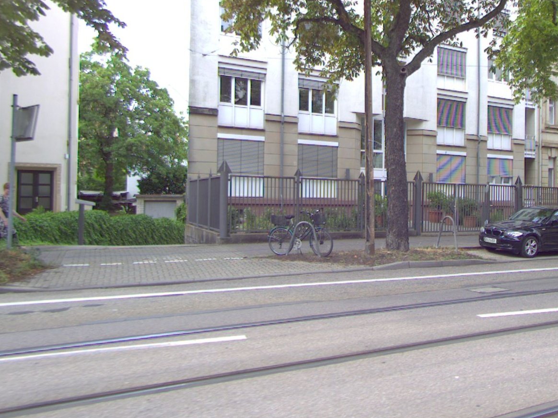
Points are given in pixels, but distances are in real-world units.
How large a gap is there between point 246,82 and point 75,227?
9.04 metres

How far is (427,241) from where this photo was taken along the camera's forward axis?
14.2m

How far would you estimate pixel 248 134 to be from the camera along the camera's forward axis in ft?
69.1

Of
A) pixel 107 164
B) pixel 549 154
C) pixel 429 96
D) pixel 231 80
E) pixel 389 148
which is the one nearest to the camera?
pixel 389 148

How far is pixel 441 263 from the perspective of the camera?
10650mm

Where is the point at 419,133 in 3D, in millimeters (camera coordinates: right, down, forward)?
(7506, -3882, 24562)

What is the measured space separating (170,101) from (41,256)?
33.4 metres

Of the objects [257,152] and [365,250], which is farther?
[257,152]

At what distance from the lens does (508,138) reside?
2713cm

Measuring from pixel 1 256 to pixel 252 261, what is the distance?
4.81 m

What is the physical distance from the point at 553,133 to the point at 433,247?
21.8m

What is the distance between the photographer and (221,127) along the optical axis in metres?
20.5

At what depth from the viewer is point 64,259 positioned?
35.4ft

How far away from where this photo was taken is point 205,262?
10820 mm

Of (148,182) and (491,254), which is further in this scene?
(148,182)

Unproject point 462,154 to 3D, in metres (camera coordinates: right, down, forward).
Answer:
(10.36, -2.94, 25.73)

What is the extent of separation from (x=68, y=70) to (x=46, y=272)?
19.6m

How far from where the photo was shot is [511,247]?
13.1 metres

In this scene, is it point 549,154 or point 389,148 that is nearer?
point 389,148

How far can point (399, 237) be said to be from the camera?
1203 cm

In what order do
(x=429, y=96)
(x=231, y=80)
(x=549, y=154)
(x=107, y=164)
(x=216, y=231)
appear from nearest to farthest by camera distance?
1. (x=216, y=231)
2. (x=231, y=80)
3. (x=429, y=96)
4. (x=549, y=154)
5. (x=107, y=164)

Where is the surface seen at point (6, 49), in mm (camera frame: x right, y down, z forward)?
(-6269, -3574, 11468)

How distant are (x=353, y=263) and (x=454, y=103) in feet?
59.5
